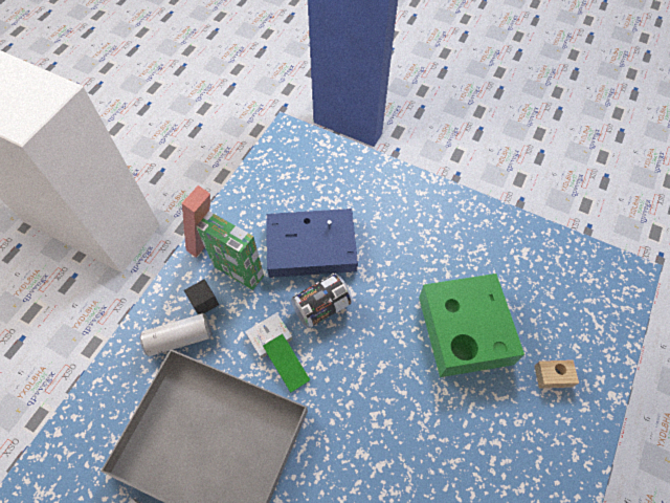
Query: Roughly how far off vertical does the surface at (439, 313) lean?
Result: ~90 degrees
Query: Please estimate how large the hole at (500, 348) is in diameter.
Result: ~2.7 centimeters
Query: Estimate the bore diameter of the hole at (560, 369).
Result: ~2.3 centimeters
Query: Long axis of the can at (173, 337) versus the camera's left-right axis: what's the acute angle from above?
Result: ~18 degrees
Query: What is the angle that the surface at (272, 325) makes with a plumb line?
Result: ~90 degrees
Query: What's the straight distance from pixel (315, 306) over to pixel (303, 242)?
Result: ~17.0 centimeters
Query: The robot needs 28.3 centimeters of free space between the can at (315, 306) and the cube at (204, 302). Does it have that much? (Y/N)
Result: N
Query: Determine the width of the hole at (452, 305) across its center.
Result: ~3.0 centimeters
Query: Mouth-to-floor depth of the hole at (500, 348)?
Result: ~0.6 centimeters
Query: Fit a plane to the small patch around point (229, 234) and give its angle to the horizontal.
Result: ~0 degrees
